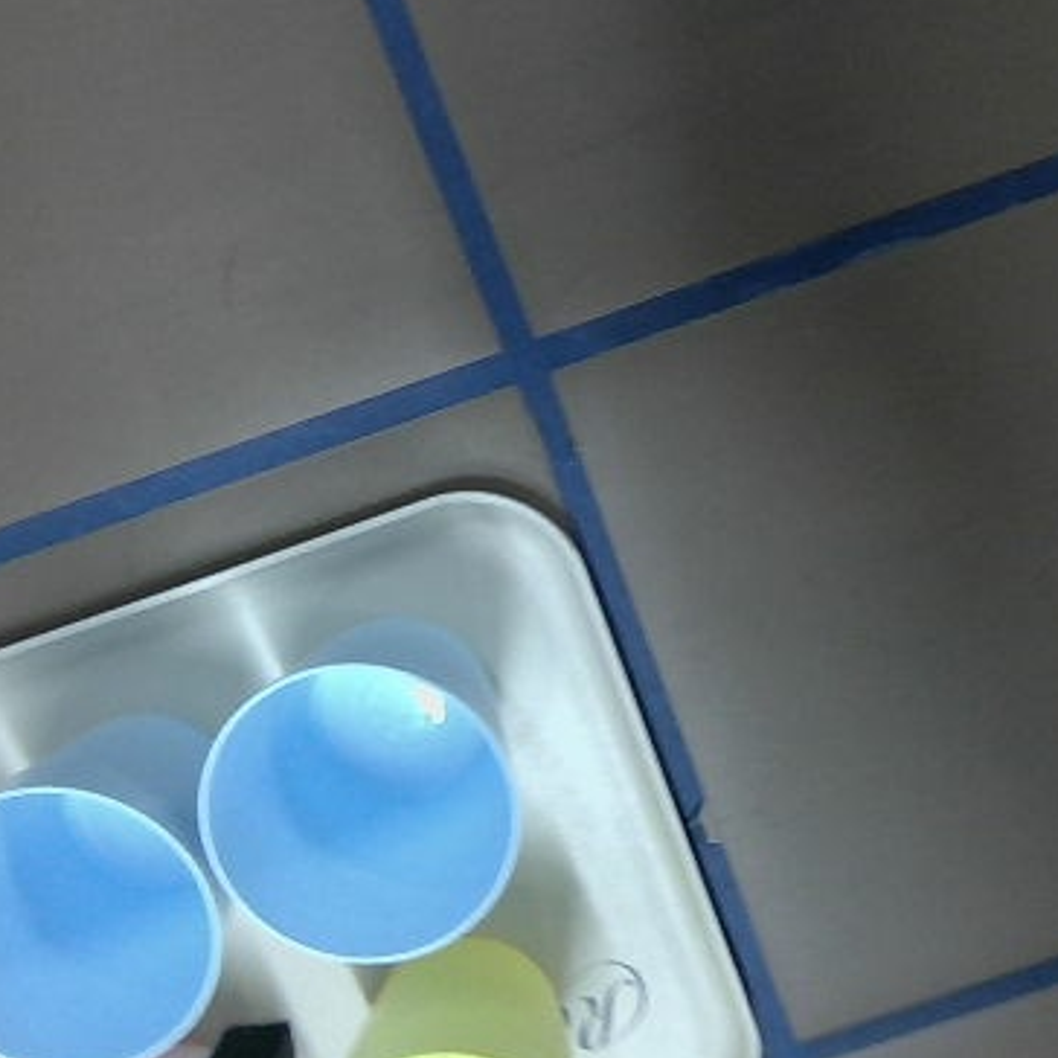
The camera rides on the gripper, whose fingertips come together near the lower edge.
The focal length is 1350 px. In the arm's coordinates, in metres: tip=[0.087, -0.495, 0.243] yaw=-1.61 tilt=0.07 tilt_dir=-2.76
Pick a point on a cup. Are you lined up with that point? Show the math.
Cup: pixel (358, 797)
Spot straight below the gripper: (616, 607)
Offset right in the image ≈ -0.077 m
Offset up in the image ≈ -0.051 m
Image right, in the arm's axes = (cos(yaw), sin(yaw)) = (cos(-1.61), sin(-1.61)) = (-0.039, -0.999)
Image up, in the arm's axes = (-sin(yaw), cos(yaw)) = (0.999, -0.039)
Move = offset right × image right + offset up × image up = -0.077 × (-0.039, -0.999) + (-0.051) × (0.999, -0.039) = (-0.048, 0.079) m
New position = tip + move = (0.087, -0.495) + (-0.048, 0.079) = (0.039, -0.416) m
Distance to move = √((-0.048)² + 0.079²) = 0.092 m
Lined up (within 0.02 m)? 0.092 ≥ 0.02, so no
